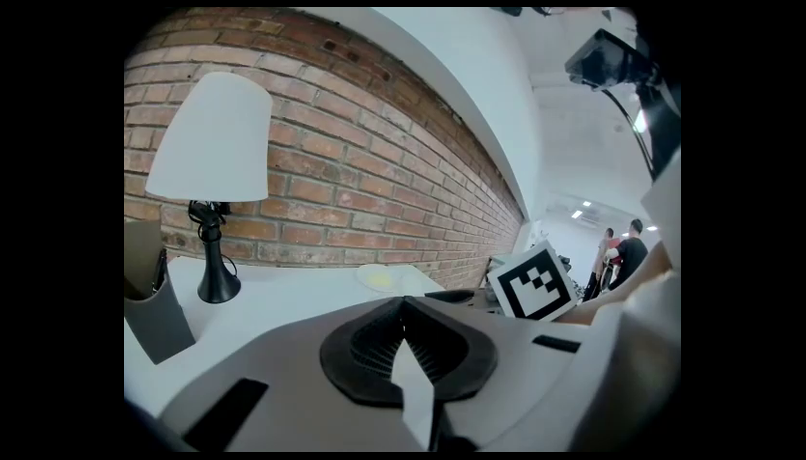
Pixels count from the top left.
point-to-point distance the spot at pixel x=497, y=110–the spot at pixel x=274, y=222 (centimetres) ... 94.1
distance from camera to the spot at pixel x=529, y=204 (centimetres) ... 159.7
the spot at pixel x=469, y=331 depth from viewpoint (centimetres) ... 6.0
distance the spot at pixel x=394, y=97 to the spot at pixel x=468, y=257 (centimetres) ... 103.0
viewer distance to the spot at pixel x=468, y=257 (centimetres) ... 101.0
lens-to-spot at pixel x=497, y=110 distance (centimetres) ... 49.2
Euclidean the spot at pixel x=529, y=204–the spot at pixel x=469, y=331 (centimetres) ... 232.7
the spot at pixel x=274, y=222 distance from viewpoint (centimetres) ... 28.7
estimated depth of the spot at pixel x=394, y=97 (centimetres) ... 36.1
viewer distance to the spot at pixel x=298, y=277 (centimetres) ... 31.7
